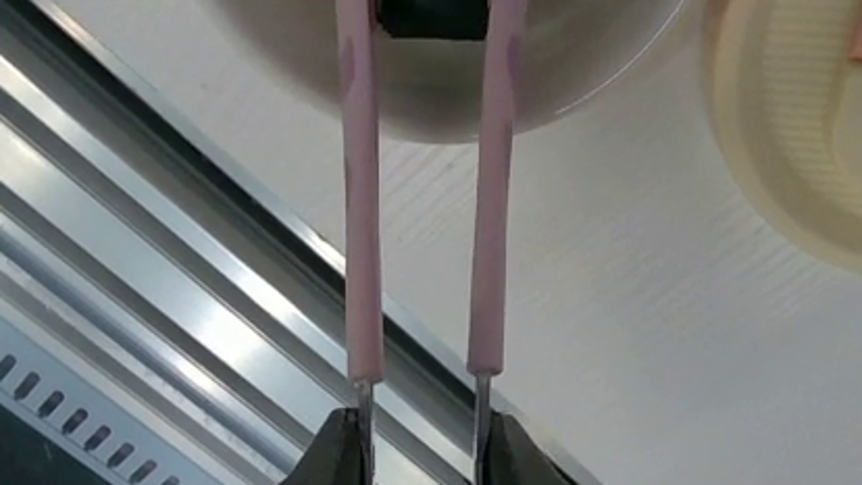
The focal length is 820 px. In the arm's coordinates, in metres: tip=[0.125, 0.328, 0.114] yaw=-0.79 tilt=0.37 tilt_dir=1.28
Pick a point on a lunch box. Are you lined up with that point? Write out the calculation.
Lunch box: at (638, 21)
Going straight down, the gripper lands at: (497, 203)
Offset right in the image ≈ 0.033 m
Offset up in the image ≈ 0.060 m
Image right, in the arm's axes = (cos(yaw), sin(yaw)) = (cos(-0.79), sin(-0.79)) = (0.704, -0.710)
Image up, in the arm's axes = (-sin(yaw), cos(yaw)) = (0.710, 0.704)
Move = offset right × image right + offset up × image up = 0.033 × (0.704, -0.710) + 0.060 × (0.710, 0.704) = (0.066, 0.019) m
Target = tip + move = (0.125, 0.328) + (0.066, 0.019) = (0.191, 0.347) m
Distance to move = √(0.066² + 0.019²) = 0.069 m
Lined up (within 0.02 m)? 0.069 ≥ 0.02, so no
